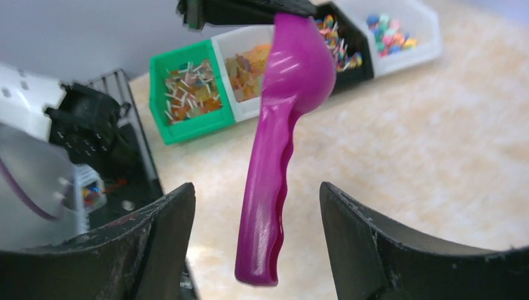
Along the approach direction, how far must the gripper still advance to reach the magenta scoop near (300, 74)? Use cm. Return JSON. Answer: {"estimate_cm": 7}
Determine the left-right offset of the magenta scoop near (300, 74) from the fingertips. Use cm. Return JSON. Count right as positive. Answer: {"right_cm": 3}
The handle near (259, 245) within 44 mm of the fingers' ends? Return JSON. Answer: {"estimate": true}
